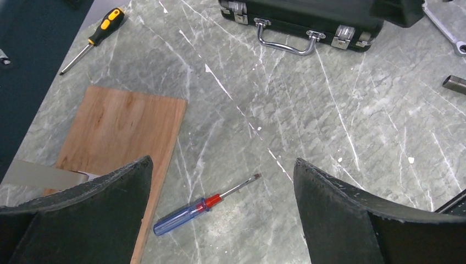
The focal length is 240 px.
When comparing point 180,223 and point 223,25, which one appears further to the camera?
point 223,25

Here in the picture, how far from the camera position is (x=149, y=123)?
44.4 cm

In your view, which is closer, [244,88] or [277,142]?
[277,142]

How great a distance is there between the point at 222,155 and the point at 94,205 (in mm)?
334

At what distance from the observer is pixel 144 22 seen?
0.539 meters

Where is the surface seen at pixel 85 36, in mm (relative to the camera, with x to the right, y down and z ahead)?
(-346, -228, 554)

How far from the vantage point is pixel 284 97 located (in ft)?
1.421

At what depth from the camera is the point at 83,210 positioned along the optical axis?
3.13 inches

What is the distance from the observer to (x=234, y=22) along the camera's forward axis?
0.501 meters

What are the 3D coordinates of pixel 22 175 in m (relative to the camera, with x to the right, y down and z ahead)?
(-0.251, 0.050, 0.281)

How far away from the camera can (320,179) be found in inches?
4.09

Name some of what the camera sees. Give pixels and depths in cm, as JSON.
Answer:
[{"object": "blue screwdriver", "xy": [189, 211], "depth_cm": 38.0}]

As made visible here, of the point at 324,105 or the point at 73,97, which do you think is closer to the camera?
the point at 324,105

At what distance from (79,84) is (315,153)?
50.6 cm

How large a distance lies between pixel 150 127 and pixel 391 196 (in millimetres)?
417

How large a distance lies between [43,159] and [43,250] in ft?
1.717

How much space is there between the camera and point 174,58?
0.496 metres

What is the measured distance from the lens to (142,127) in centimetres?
44.3
